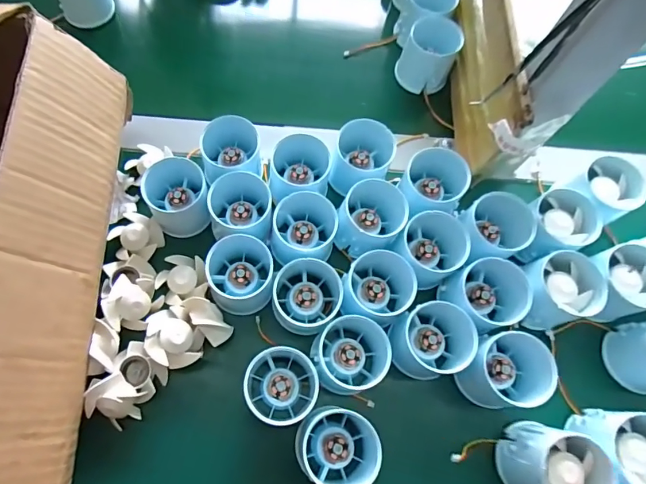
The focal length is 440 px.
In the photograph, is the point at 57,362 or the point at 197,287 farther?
the point at 197,287

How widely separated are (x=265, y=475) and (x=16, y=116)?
321mm

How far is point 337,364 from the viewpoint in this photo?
1.125ft

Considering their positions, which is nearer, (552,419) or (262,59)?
(552,419)

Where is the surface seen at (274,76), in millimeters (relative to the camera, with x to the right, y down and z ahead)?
(-130, -429, 1114)

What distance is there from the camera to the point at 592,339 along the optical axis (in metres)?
0.396

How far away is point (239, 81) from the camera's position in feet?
3.506

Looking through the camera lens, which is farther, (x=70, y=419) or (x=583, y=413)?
(x=583, y=413)

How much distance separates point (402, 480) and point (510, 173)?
0.954 ft

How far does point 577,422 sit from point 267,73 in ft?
3.249

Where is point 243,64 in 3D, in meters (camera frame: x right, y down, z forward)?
(-0.194, -0.427, 1.025)

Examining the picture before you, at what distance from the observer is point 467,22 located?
0.440 meters

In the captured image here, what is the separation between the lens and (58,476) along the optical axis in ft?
0.841

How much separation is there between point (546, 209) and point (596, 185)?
5.8 cm

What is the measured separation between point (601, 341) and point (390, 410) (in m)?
0.189

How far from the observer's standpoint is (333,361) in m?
0.342

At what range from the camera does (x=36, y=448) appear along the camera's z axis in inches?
9.69

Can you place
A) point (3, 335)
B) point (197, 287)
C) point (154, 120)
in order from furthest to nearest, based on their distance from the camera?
point (154, 120), point (197, 287), point (3, 335)

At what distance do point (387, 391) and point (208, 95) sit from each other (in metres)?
0.908

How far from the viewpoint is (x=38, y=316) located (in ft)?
0.839

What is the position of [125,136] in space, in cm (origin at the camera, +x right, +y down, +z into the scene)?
(-19.4, -10.3, 40.8)

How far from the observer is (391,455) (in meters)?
0.355

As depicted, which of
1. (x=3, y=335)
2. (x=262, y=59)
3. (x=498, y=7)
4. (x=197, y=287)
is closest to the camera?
(x=3, y=335)
